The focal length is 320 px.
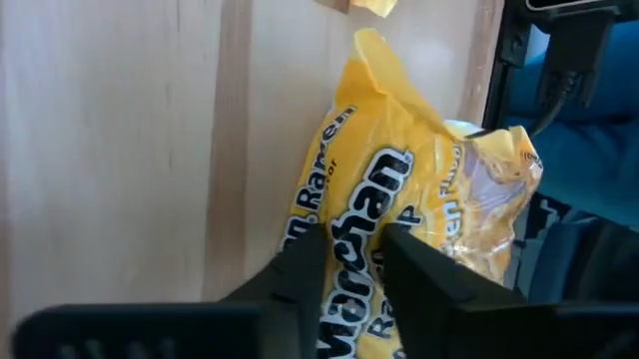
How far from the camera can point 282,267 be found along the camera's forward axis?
73mm

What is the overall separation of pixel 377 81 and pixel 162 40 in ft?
0.208

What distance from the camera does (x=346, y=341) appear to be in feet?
0.325

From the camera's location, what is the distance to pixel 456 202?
0.108 metres

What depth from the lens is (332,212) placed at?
3.74 inches

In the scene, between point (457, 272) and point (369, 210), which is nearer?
point (457, 272)

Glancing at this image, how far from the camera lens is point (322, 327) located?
98 millimetres

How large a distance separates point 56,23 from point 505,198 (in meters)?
0.148

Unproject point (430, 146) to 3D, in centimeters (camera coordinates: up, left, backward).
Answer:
(1.1, -3.3, -9.9)

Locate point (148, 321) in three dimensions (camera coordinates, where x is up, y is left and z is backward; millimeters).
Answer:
(-15, 19, -35)

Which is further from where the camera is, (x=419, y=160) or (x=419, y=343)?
(x=419, y=160)

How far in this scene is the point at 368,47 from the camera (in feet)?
0.328

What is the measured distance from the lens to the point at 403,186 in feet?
0.316

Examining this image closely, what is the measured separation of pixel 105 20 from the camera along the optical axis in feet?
0.273

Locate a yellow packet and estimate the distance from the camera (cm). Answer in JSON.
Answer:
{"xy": [400, 171], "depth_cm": 9.5}

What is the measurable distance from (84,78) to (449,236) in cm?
11.7

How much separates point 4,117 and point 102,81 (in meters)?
0.023
